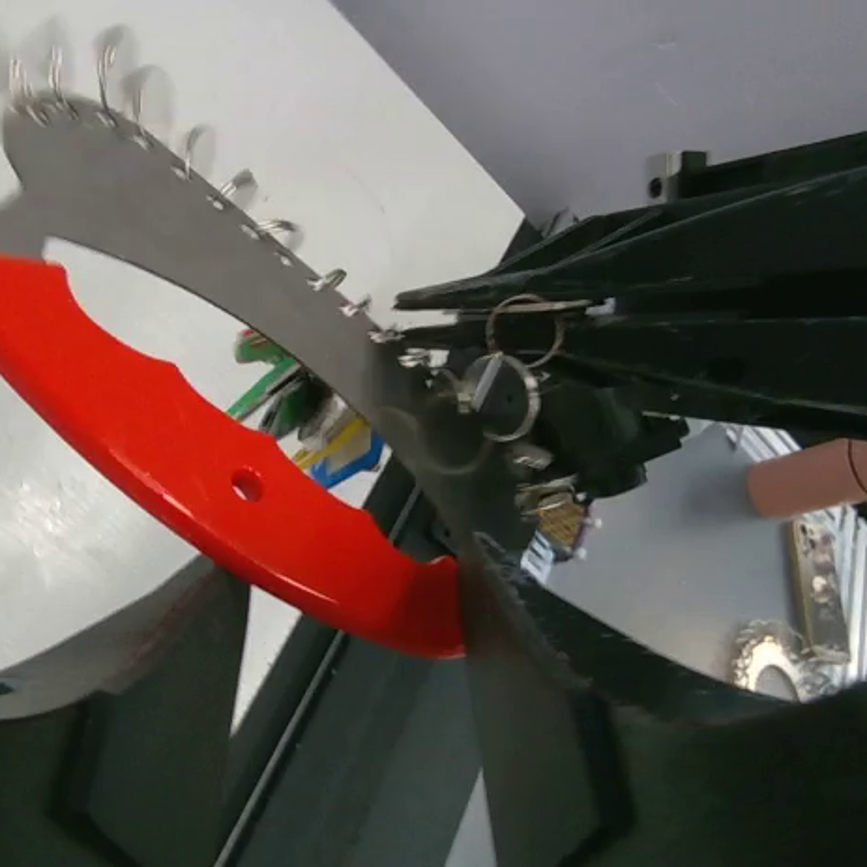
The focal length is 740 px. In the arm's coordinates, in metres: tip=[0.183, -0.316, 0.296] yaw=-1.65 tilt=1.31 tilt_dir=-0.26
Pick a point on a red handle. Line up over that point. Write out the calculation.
Red handle: at (169, 450)
Going straight down, the gripper lands at: (351, 545)
Gap right in the image ≈ -0.044 m
Gap up in the image ≈ 0.007 m
Image right, in the arm's axes = (cos(yaw), sin(yaw)) = (cos(-1.65), sin(-1.65)) = (-0.079, -0.997)
Image up, in the arm's axes = (-sin(yaw), cos(yaw)) = (0.997, -0.079)
Move = gap right × image right + gap up × image up = -0.044 × (-0.079, -0.997) + 0.007 × (0.997, -0.079) = (0.010, 0.043) m
New position = tip + move = (0.183, -0.316) + (0.010, 0.043) = (0.193, -0.273) m
Length of the move = √(0.010² + 0.043²) = 0.044 m
Lined up already (within 0.02 m)? 0.044 ≥ 0.02, so no
